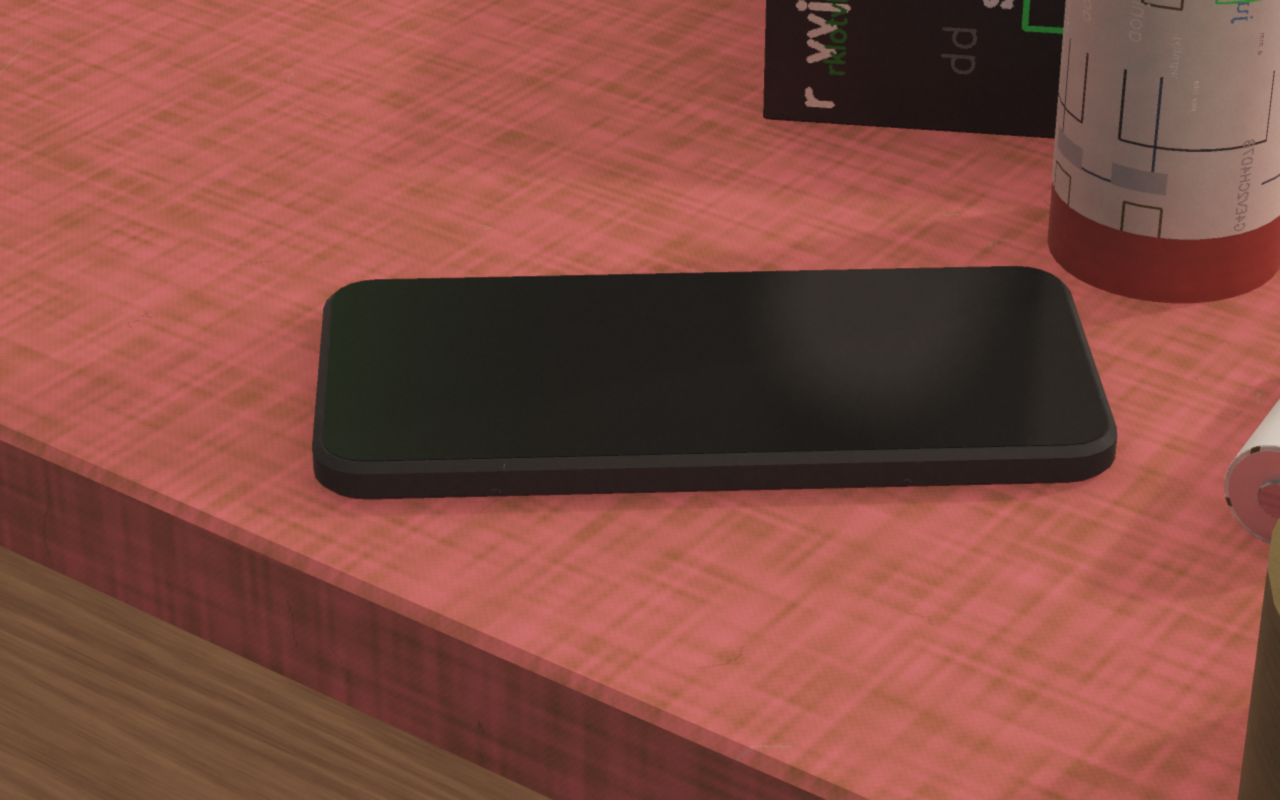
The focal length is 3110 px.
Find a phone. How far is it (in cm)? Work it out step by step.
Position in the image: (706, 383)
Endpoints: (316, 390), (1097, 372)
Apparent size = sqrt((1097 - 316)^2 + (390 - 372)^2) = 781 px
Real size: about 15.0 cm
Depth = focal length * real size / apparent size = 3110 * 15.0 / 781 = 59.7 cm
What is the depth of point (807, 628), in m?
0.541
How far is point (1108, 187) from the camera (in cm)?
63.3
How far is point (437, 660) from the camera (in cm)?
54.7
